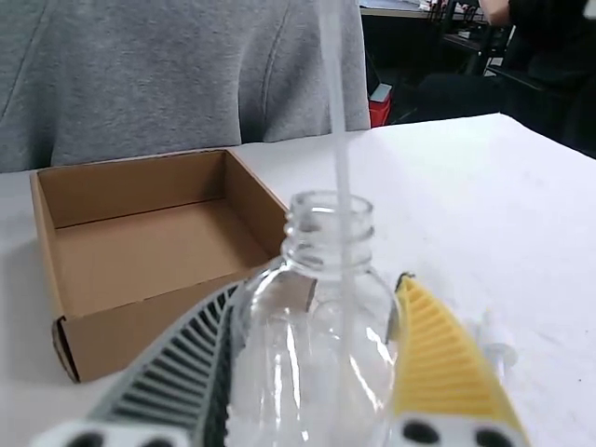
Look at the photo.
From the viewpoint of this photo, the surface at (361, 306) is 11 centimetres away.
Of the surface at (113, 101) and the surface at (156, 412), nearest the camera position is the surface at (156, 412).
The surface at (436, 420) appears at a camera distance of 8 centimetres.
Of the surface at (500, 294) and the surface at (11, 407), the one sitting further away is the surface at (500, 294).
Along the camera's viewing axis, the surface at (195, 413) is 8 centimetres out.
